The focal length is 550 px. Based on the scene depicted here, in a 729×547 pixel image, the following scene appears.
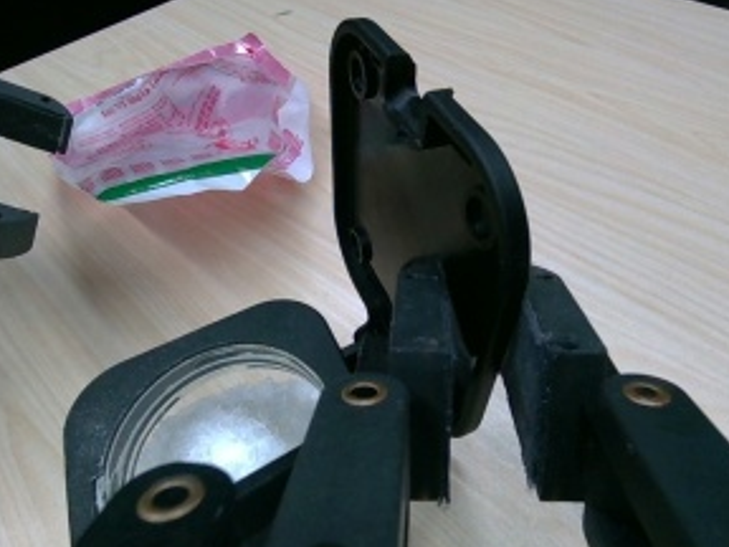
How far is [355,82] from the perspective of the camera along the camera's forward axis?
0.315 ft

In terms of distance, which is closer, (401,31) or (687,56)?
(687,56)

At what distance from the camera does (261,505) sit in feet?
0.222

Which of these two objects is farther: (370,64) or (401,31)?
(401,31)

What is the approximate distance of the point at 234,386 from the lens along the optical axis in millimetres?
159

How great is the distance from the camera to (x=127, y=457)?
0.151 m

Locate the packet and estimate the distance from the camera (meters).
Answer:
[188,122], 0.328 meters

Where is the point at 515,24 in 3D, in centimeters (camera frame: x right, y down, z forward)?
(12.0, -19.8, 42.5)

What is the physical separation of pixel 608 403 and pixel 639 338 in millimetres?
191

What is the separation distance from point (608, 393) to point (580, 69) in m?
0.365

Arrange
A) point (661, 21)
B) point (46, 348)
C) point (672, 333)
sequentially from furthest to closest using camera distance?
point (661, 21)
point (46, 348)
point (672, 333)

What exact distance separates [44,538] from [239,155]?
6.91 inches

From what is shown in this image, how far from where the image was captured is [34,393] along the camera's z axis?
10.34 inches

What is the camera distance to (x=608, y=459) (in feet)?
0.221

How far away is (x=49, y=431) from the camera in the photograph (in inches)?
9.79

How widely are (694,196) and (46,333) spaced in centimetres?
34.2

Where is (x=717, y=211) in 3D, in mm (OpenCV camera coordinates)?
(188, -33, 273)

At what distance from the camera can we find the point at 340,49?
0.095 m
